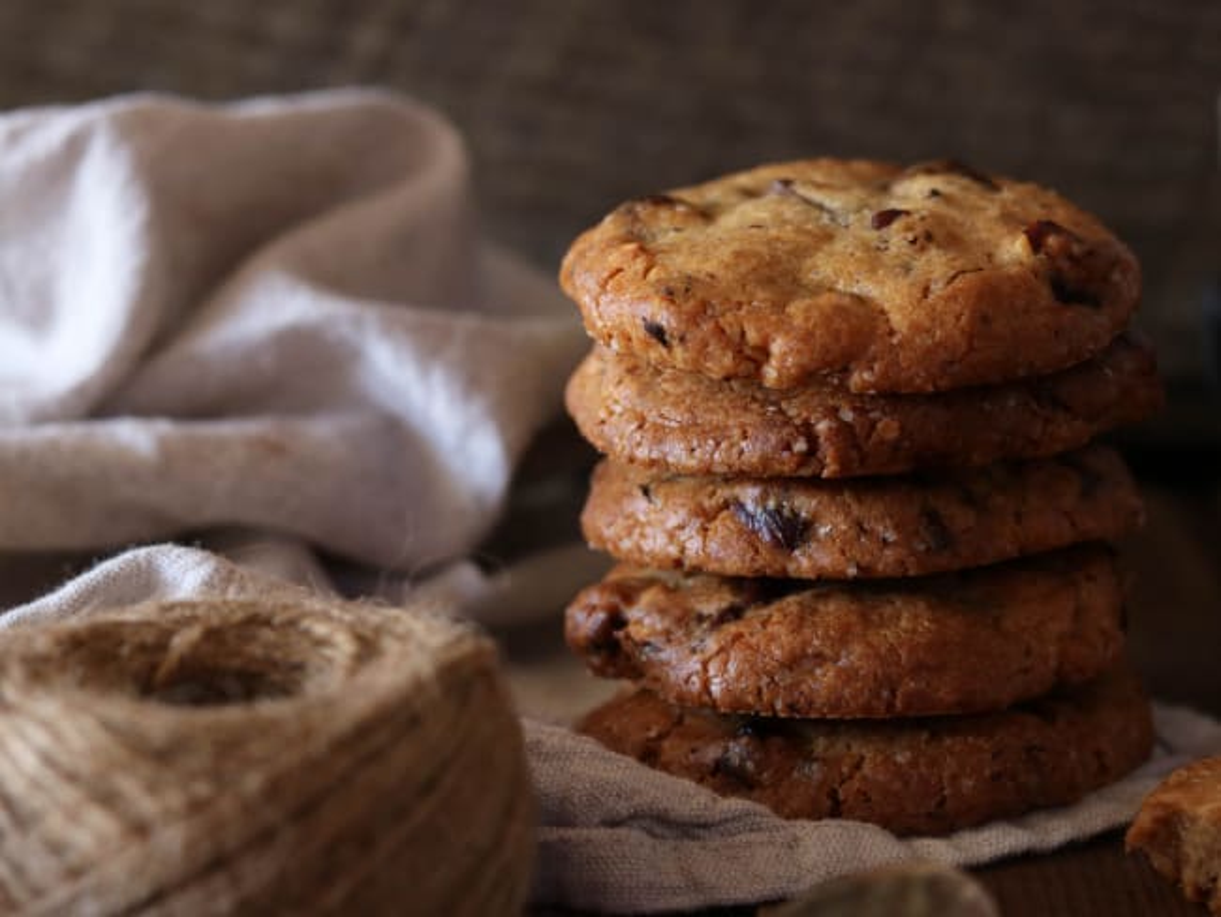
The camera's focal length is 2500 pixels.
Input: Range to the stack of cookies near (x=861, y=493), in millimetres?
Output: roughly 315 mm
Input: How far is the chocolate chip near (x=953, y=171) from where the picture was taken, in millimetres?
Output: roughly 347 mm
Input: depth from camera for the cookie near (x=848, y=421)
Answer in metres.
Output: roughly 0.31 m
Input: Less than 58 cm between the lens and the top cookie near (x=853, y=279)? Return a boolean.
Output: true
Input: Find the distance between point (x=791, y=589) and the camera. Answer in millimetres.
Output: roughly 324 mm
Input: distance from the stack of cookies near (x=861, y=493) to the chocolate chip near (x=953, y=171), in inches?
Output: roughly 2 in
